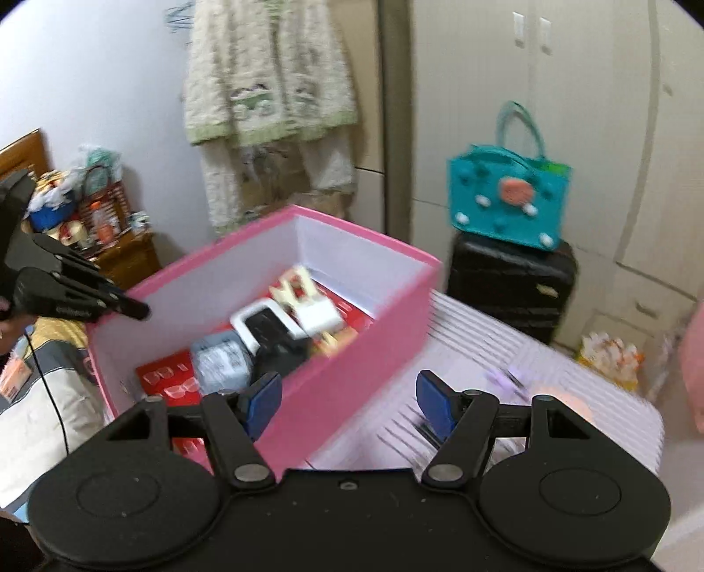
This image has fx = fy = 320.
Operator: Checking: how far is the point at x=359, y=216 from my camera right now? Answer in cm. Return JSON.
Robot: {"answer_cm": 137.9}
Operator: How far off is the point at x=340, y=285 from whoever took this picture? Answer in cm. Return JSON.
Robot: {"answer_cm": 40.6}
Operator: Distance from camera: which is greater, the point at x=307, y=320 or the point at x=403, y=329? Return JSON.
Robot: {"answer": "point at x=307, y=320"}
Operator: How far from the camera would you say the point at x=436, y=71 is? Answer in cm. Return JSON.
Robot: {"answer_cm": 73.9}
Operator: From where the camera is, is the point at x=167, y=232 the more distant one compared to the point at x=494, y=263? Return JSON.
Robot: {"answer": true}
Operator: If I drew a straight line from the point at x=167, y=232 to the point at x=307, y=320, how long would it be? Answer in cm. Return JSON.
Robot: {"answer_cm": 140.6}
Operator: Estimate the real-world distance between the point at x=436, y=71 and the point at x=403, y=329. Answer in cm. Return JSON.
Robot: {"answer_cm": 85.1}
